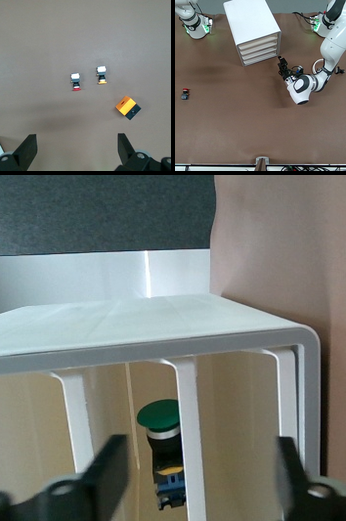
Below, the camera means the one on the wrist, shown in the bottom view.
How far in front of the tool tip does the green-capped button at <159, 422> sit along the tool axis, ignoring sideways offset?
113 millimetres forward.

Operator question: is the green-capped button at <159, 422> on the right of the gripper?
no

